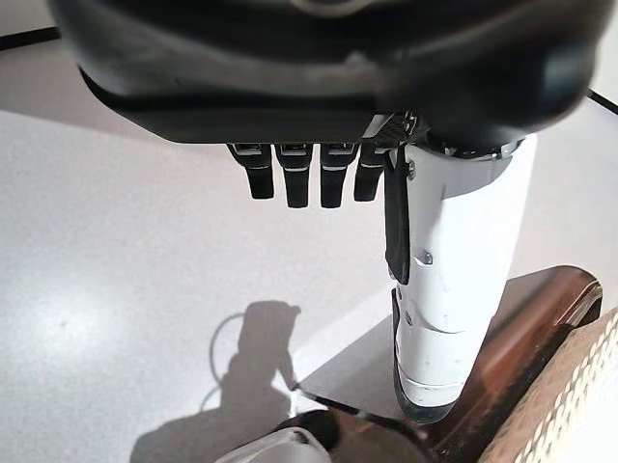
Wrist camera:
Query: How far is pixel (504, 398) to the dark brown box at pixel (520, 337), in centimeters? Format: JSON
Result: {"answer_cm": 6.2}
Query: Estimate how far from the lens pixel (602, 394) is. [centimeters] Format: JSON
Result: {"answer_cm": 17.9}
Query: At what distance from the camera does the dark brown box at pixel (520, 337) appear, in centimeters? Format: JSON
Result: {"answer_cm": 26.3}
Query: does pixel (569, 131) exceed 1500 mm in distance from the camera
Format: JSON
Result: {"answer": false}
